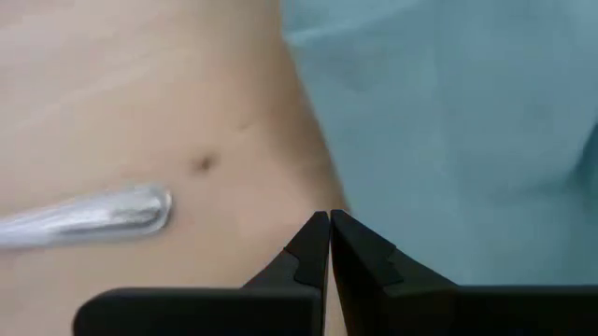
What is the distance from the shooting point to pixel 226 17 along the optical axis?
0.157 meters

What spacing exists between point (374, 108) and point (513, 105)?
0.240 ft

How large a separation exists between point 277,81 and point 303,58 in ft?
0.106

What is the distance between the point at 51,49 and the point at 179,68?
0.171 ft

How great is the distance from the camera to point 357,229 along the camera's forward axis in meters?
0.087

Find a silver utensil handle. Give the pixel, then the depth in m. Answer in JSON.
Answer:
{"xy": [89, 217], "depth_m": 0.121}

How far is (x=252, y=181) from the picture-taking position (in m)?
0.144

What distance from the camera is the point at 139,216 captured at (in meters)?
0.127

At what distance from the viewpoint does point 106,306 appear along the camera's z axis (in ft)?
0.114

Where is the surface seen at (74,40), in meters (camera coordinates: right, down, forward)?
(-0.101, -0.058, 0.133)

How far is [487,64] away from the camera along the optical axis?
5.69 inches

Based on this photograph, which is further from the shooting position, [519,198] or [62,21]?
[519,198]

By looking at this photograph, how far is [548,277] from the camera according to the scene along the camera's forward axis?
16.0cm

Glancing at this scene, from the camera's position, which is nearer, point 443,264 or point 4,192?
point 4,192

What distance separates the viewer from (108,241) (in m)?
0.122

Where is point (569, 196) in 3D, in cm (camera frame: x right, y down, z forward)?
(14.5, 1.4, 16.2)

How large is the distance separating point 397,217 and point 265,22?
0.406 feet
